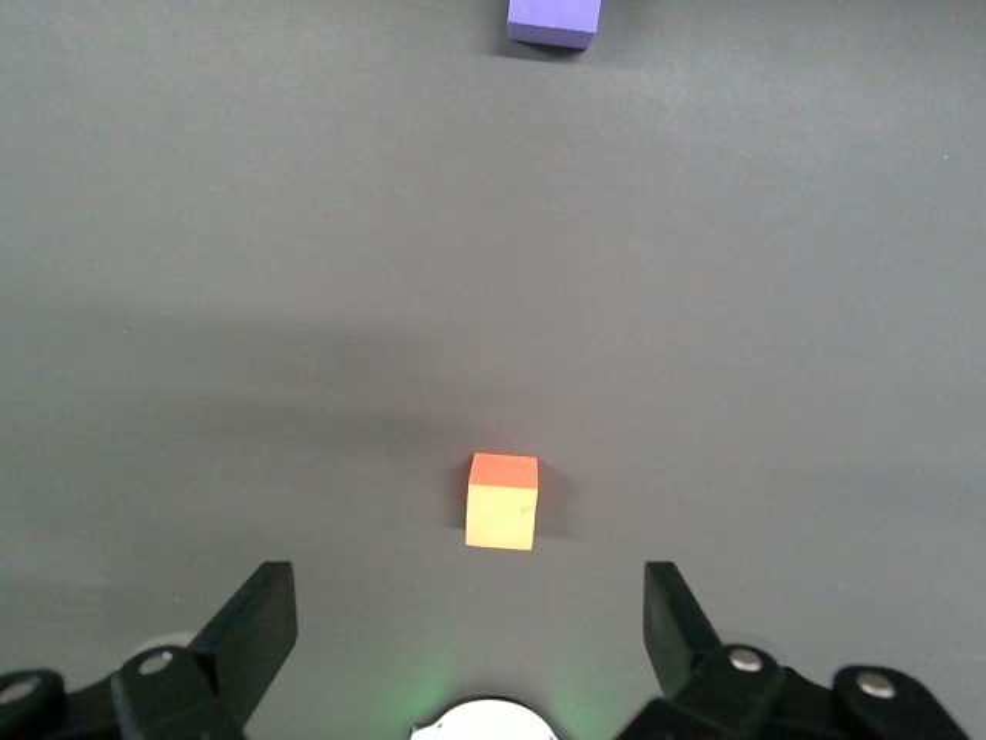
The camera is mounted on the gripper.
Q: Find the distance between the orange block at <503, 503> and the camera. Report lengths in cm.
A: ~52 cm
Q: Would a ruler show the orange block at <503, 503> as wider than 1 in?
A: Yes
